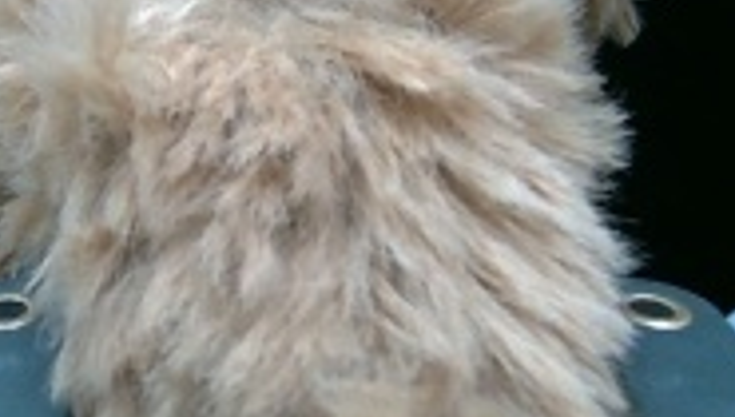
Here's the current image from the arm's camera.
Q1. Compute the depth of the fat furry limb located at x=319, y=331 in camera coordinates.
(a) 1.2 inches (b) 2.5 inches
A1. b

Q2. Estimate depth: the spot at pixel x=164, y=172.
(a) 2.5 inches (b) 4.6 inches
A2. a

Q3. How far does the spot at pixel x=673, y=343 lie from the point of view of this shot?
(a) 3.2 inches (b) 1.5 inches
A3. a

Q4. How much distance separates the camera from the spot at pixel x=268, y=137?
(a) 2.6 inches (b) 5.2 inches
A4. a

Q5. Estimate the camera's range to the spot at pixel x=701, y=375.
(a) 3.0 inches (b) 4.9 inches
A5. a

